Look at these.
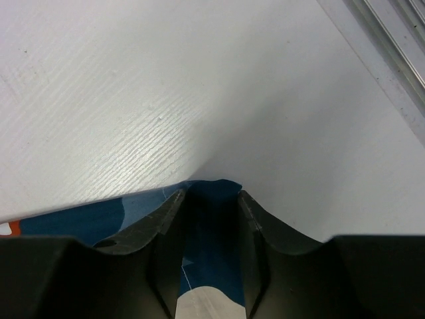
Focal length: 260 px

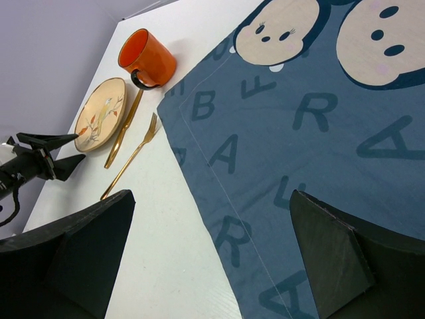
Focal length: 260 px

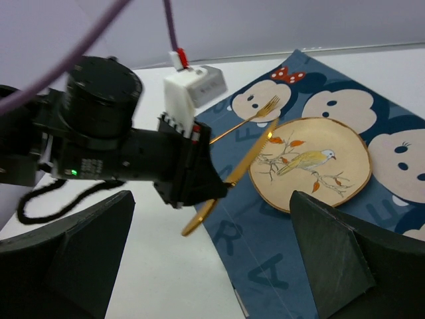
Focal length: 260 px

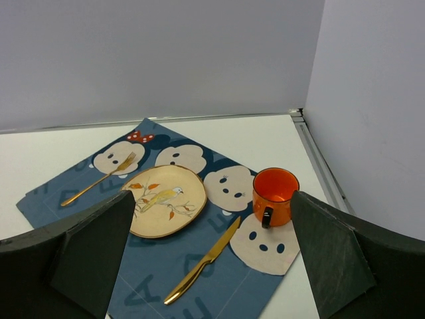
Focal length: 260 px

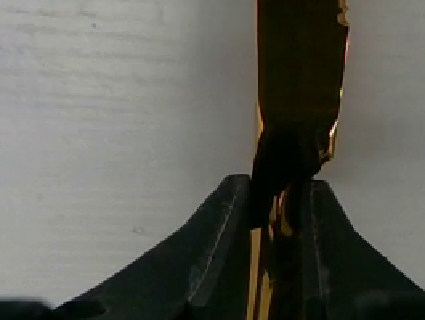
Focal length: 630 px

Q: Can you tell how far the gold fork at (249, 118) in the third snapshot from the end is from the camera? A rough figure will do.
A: 0.59 metres.
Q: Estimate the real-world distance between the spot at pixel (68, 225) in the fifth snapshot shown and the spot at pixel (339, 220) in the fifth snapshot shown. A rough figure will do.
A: 0.09 metres.
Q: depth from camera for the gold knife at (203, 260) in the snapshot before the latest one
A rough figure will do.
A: 0.48 metres.
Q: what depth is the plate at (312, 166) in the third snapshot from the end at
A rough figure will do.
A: 0.46 metres.
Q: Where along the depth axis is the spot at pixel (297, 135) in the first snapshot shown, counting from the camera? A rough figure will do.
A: 0.14 metres.
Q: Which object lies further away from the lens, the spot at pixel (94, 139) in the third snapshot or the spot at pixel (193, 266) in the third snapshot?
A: The spot at pixel (193, 266) in the third snapshot.
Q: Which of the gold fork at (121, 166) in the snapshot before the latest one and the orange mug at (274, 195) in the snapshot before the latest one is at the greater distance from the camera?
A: The gold fork.
